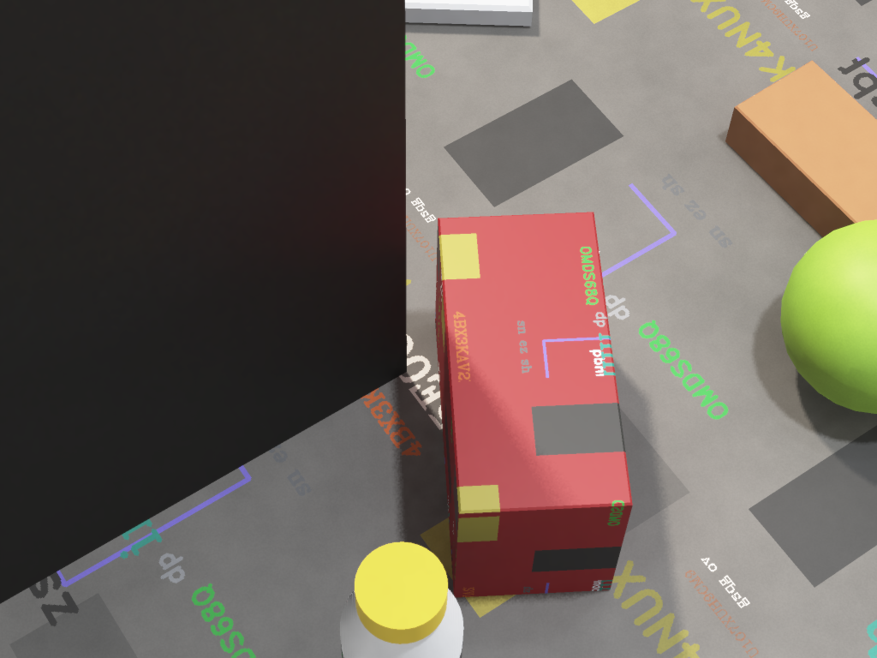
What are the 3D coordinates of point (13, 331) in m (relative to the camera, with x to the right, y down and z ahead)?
(-0.134, 0.001, 0.521)

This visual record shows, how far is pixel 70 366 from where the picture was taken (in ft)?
1.82

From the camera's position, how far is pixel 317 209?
571 millimetres

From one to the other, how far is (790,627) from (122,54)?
0.35 meters

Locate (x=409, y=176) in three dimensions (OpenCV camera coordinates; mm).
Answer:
(-13, -70, 761)

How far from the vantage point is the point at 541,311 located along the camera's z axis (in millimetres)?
630

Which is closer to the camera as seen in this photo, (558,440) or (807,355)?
(558,440)

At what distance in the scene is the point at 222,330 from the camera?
1.948 ft

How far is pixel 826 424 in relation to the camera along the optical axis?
697 millimetres

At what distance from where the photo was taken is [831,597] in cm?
65.6

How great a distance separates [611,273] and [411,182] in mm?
102

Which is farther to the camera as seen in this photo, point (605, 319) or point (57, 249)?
point (605, 319)

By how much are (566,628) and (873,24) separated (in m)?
0.35

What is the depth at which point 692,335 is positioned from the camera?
0.72m

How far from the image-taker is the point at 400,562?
0.54 metres

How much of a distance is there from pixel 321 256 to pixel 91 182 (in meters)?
0.12
